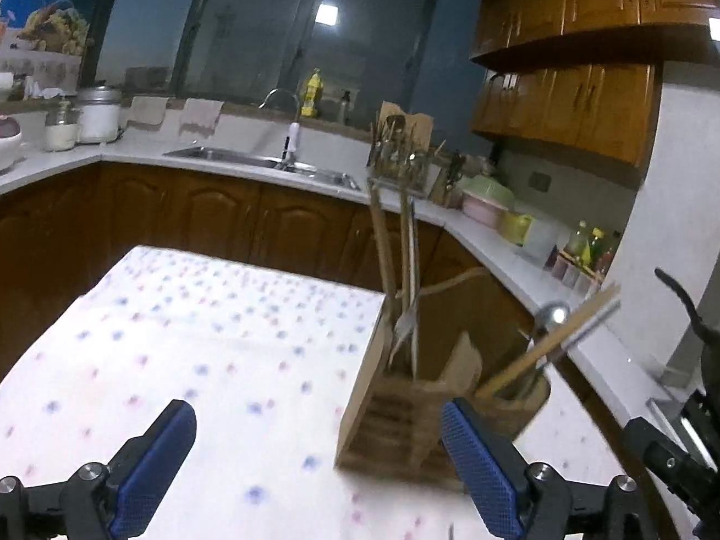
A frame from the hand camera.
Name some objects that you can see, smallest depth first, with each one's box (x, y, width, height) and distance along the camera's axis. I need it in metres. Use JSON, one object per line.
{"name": "wooden chopstick", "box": [475, 284, 145, 115], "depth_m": 0.214}
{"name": "wooden utensil holder", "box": [336, 269, 215, 221], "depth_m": 0.247}
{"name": "metal spoon", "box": [507, 301, 64, 99], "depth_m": 0.249}
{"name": "white electric pot", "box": [76, 86, 46, 58], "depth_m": 1.148}
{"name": "yellow detergent bottle", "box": [301, 68, 23, 49], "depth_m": 1.420}
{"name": "metal sink", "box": [163, 146, 196, 45], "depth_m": 1.424}
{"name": "metal faucet", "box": [259, 88, 42, 82], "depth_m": 1.485}

